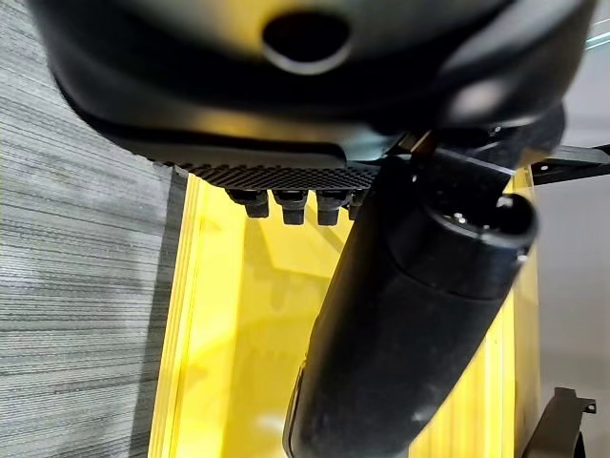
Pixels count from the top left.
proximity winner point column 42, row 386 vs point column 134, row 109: point column 134, row 109
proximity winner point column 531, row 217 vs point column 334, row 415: point column 531, row 217
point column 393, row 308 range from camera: 76 millimetres
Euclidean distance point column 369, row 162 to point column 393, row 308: 39 millimetres
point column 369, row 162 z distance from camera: 76 millimetres
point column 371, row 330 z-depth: 80 millimetres
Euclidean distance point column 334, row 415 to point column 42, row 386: 674 millimetres
